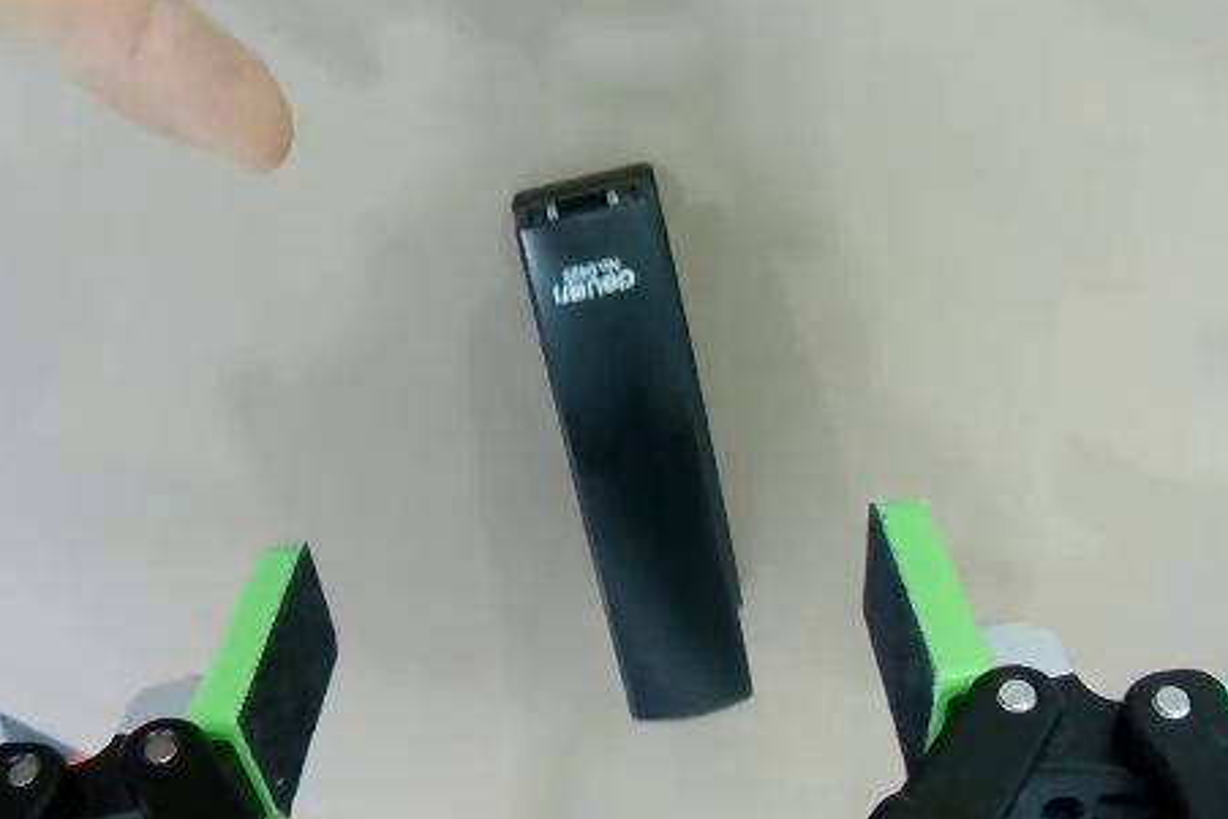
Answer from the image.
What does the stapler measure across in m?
0.028 m or so.
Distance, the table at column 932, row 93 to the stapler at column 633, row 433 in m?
The distance is about 0.106 m.
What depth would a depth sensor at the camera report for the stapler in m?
Estimated at 0.192 m.
